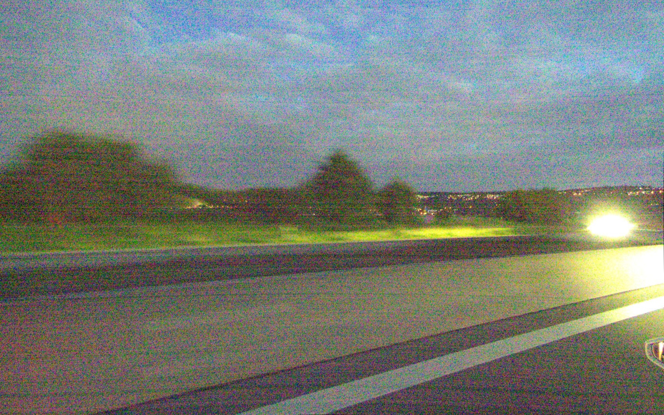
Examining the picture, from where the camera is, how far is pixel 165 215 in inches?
956

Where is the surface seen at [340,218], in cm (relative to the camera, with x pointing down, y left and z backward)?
(75, -52, -3140)

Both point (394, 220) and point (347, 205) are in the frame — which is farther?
point (394, 220)

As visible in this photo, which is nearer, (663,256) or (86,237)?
(663,256)

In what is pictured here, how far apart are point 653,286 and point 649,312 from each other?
2.60 metres

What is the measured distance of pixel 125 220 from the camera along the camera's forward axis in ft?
75.6

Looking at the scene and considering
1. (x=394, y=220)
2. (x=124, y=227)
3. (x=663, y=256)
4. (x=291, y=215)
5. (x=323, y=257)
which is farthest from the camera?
(x=394, y=220)

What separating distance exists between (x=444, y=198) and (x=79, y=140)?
3390cm

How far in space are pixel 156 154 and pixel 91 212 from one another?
543cm

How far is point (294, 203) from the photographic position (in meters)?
29.7

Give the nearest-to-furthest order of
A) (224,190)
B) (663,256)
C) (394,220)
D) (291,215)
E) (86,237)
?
(663,256) → (86,237) → (224,190) → (291,215) → (394,220)

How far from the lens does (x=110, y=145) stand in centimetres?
2293

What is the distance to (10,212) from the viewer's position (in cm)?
2022

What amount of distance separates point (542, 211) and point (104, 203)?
51.0 meters

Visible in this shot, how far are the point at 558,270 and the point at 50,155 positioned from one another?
2697cm

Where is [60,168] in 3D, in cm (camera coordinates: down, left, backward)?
(-245, 1705, -2116)

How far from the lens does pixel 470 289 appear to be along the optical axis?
472 centimetres

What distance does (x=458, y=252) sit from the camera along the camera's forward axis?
8.36m

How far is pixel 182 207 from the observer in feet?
86.3

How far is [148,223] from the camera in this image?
77.5ft

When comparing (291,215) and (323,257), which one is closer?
(323,257)

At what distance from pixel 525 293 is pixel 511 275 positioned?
401 mm

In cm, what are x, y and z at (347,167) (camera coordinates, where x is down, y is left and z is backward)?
(-397, -122, -3328)
